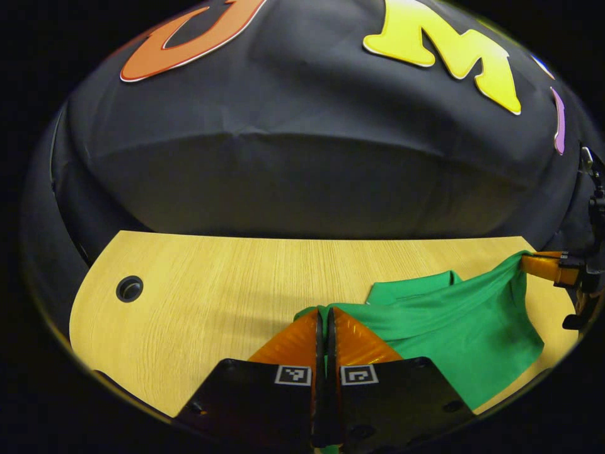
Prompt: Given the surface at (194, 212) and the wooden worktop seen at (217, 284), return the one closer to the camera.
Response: The wooden worktop seen at (217, 284).

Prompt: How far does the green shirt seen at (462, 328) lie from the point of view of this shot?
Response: Approximately 163 mm.

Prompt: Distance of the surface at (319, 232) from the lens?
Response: Approximately 331 mm.

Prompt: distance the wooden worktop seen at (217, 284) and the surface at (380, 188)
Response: Approximately 275 mm.

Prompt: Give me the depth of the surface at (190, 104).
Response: Approximately 195 mm.

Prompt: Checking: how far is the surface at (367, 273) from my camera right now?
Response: Approximately 266 mm.

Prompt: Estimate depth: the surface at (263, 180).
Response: Approximately 271 mm.

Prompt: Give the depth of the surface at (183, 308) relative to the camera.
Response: Approximately 196 mm.

